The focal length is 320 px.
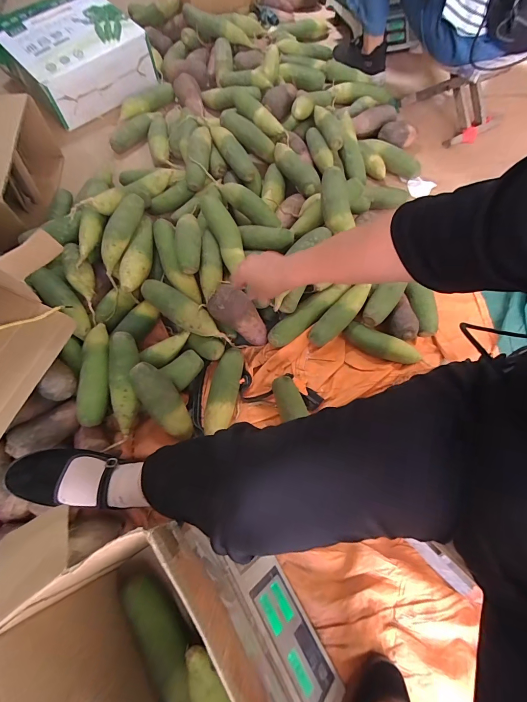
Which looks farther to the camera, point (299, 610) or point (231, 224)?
point (231, 224)

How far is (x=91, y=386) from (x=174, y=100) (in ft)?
3.398

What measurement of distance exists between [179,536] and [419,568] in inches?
19.25

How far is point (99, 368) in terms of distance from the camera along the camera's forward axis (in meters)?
0.632

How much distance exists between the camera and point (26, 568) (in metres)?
0.294

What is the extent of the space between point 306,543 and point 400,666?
48.5 centimetres

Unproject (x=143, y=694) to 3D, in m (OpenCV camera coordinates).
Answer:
(-0.138, 0.397, 0.374)

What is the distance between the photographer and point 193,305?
0.687 metres

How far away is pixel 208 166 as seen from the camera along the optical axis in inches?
33.71

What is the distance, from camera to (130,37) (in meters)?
0.982

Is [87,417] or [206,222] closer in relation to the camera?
[87,417]

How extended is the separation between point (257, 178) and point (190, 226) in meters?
0.292

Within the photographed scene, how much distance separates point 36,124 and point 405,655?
1465 mm

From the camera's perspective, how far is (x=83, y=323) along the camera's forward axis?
2.261 feet

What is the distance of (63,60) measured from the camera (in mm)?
926

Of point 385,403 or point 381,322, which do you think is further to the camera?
point 381,322

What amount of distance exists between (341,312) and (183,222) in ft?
1.333

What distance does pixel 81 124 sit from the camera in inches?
40.64

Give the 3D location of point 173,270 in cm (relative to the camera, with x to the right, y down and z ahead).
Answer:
(-19.9, -17.7, 71.7)

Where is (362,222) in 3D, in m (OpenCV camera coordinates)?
(0.240, -0.311, 0.787)

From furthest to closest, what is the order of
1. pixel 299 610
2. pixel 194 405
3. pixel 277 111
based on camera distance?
pixel 277 111 > pixel 194 405 > pixel 299 610

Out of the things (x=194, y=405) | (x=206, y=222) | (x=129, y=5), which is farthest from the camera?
(x=129, y=5)

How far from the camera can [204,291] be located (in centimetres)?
72.4
